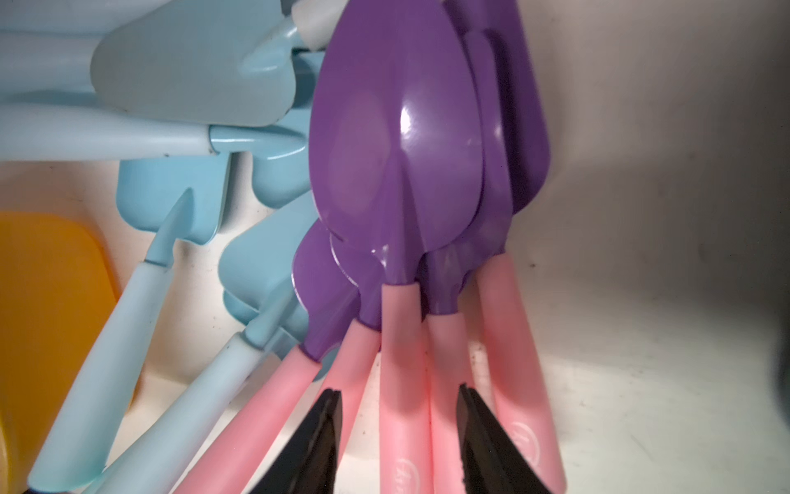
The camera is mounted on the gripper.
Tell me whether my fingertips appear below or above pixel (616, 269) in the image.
below
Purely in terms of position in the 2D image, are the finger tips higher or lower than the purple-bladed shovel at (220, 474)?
higher
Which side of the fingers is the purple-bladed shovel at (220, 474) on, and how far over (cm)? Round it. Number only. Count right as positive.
-7
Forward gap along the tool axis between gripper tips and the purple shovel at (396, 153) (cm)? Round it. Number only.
4
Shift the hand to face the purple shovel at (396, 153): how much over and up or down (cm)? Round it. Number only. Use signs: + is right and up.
+0, +7
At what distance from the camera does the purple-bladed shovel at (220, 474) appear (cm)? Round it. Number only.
11
